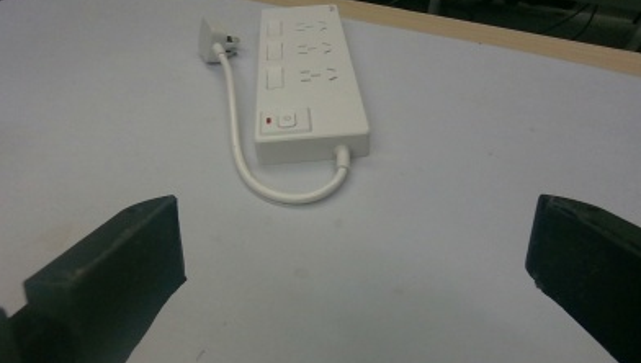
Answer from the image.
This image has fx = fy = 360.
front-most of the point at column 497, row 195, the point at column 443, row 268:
point at column 443, row 268
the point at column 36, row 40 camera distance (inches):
16.2
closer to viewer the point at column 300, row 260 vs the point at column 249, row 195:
point at column 300, row 260
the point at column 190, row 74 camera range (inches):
14.1
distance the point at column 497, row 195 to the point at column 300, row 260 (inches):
5.8
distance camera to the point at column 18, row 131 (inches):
12.1
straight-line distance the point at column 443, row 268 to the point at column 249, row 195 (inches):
5.5
